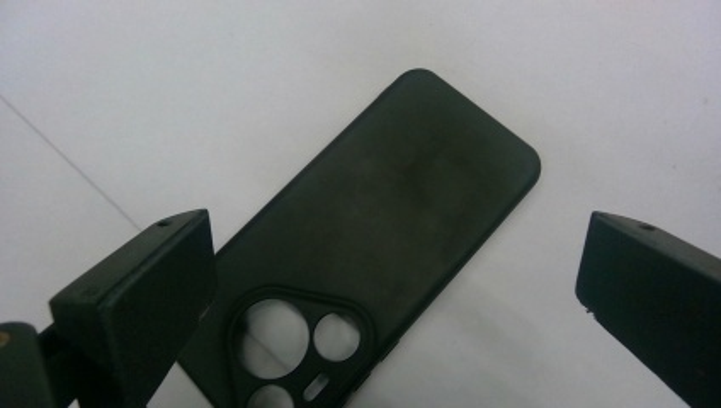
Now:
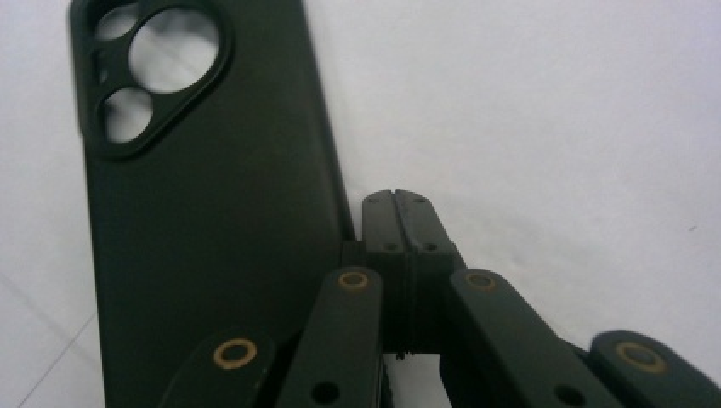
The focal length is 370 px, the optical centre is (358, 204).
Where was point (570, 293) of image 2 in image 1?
out of view
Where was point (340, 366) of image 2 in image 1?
on the gripper
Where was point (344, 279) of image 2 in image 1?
out of view
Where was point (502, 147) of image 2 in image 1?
out of view
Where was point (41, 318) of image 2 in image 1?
out of view
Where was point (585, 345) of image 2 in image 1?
out of view
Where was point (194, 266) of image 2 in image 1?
out of view
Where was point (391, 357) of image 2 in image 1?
out of view
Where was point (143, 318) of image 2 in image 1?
out of view
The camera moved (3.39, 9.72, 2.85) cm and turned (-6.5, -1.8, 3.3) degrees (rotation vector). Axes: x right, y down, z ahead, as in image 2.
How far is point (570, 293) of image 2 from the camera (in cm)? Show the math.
Same point in image 1: out of view, so can't triangulate
Depth ≈ 10.6 cm
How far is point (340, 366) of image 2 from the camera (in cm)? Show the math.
Same point in image 1: it moves with the camera, so can't triangulate
Depth ≈ 5.2 cm
